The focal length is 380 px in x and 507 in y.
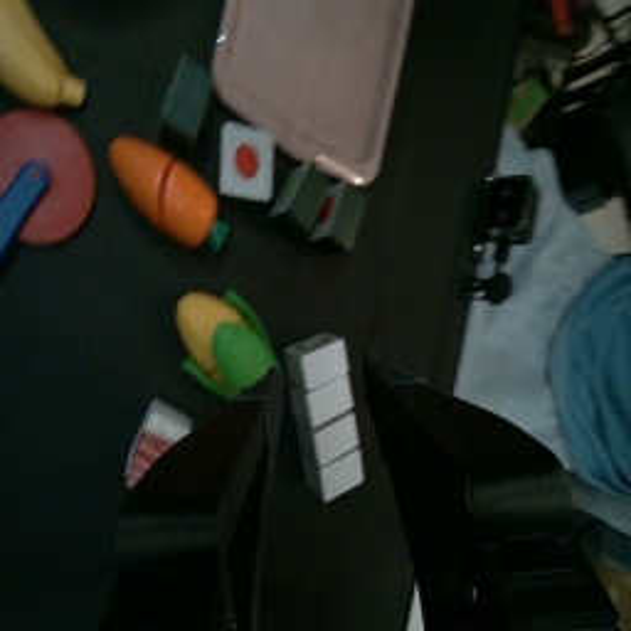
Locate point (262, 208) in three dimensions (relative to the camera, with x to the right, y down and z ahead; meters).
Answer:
(-0.035, -0.063, 0.293)

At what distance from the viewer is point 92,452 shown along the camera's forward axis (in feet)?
0.82

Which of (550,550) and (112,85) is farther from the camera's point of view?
(112,85)

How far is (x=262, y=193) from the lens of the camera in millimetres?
272

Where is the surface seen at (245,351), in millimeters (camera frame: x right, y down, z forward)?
(-42, 16, 251)

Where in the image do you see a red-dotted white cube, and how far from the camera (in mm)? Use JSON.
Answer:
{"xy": [242, 156], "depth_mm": 265}

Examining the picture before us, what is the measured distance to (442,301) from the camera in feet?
1.25

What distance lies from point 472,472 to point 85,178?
0.25m

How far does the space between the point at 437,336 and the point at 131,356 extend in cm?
27.6

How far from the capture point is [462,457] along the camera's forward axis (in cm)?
7.8

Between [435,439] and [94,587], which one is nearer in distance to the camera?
[435,439]

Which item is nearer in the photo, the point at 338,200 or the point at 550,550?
the point at 550,550

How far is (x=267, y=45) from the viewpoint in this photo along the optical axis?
0.943 feet

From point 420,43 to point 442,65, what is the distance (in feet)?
0.10

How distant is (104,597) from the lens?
0.854 feet

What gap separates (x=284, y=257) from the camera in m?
0.30

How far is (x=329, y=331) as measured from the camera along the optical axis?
325 mm

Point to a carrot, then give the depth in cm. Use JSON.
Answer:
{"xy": [168, 186], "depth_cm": 23.2}

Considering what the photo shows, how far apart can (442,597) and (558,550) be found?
0.119 ft
